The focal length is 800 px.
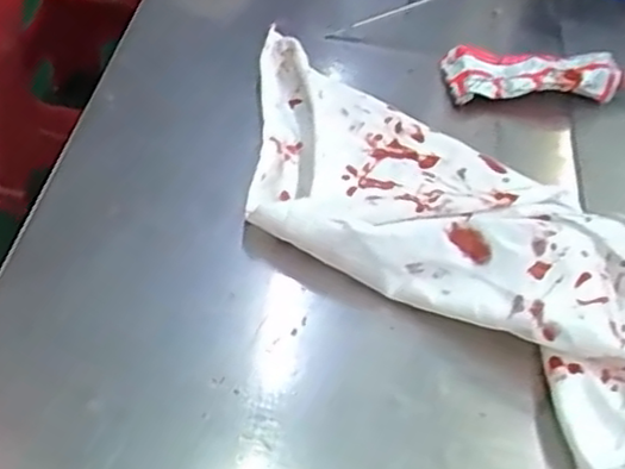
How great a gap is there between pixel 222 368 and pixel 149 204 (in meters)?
0.09

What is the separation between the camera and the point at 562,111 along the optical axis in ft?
1.28

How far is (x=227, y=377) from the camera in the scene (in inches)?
10.49

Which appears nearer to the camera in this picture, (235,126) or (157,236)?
(157,236)

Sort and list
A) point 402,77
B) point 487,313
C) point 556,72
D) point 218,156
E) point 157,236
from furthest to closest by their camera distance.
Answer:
1. point 402,77
2. point 556,72
3. point 218,156
4. point 157,236
5. point 487,313

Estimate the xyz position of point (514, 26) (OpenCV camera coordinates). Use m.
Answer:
(0.113, -0.116, 0.447)

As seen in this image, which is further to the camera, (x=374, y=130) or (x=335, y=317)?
(x=374, y=130)

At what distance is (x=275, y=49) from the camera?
381 mm

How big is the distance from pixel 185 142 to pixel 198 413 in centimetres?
13.6

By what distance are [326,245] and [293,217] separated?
0.057ft

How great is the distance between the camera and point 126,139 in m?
0.35

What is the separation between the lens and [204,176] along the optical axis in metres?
0.34

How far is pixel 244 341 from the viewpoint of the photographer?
0.28 meters

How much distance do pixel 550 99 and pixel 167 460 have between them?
0.25 metres

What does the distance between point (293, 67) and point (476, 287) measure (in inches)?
5.81

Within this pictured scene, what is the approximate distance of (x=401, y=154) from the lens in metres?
0.34

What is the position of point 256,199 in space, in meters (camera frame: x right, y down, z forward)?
(-0.022, -0.014, 0.311)

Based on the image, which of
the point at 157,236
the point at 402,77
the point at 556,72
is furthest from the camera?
the point at 402,77

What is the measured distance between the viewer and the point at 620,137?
39.8 centimetres

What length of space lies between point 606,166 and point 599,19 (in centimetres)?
10.6

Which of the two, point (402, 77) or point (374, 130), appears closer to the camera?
point (374, 130)

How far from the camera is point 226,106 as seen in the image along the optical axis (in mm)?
366

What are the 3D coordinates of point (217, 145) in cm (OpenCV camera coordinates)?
(-4.1, -3.8, 34.5)
